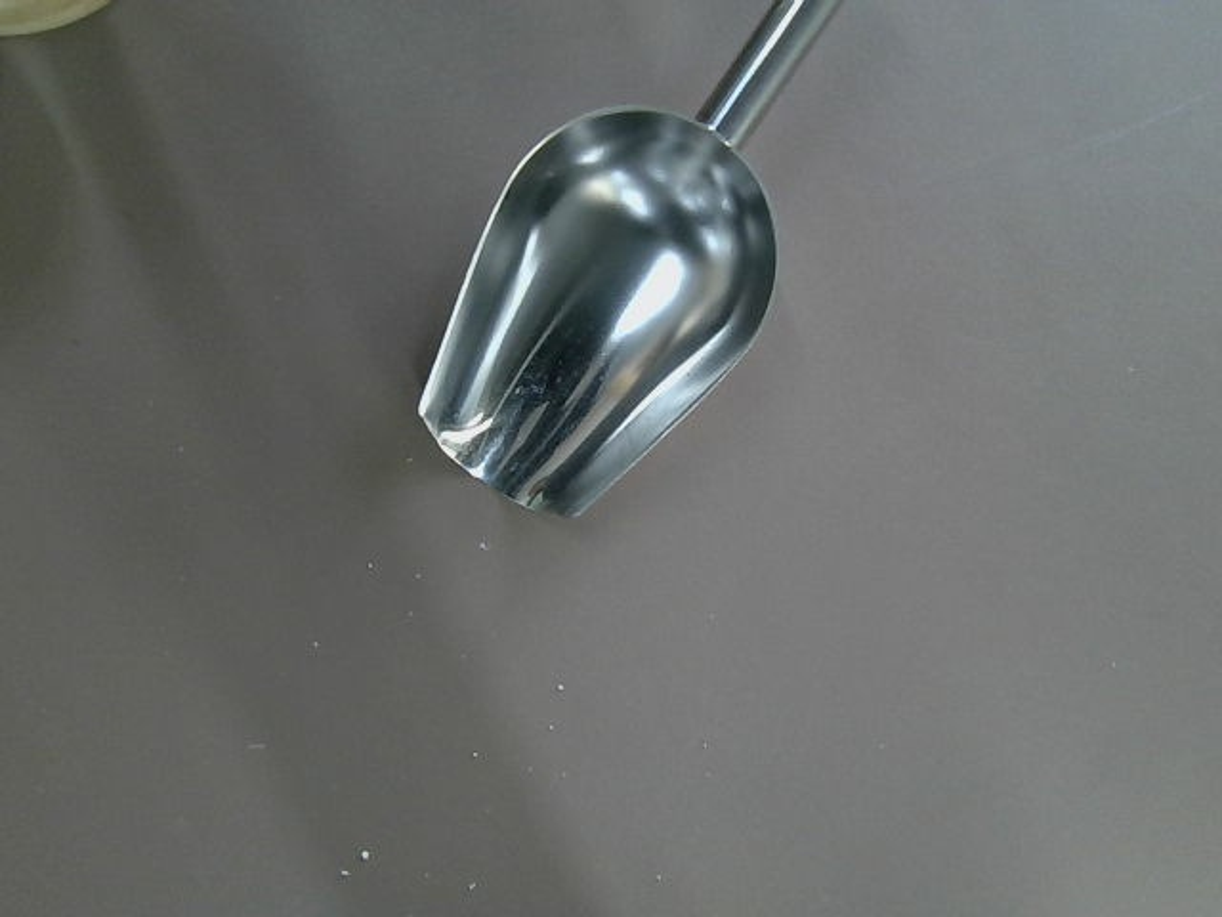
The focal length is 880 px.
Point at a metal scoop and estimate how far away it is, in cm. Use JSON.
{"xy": [602, 304], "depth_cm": 30.6}
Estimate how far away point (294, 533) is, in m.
0.337
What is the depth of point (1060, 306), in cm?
33.5
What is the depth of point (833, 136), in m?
0.328
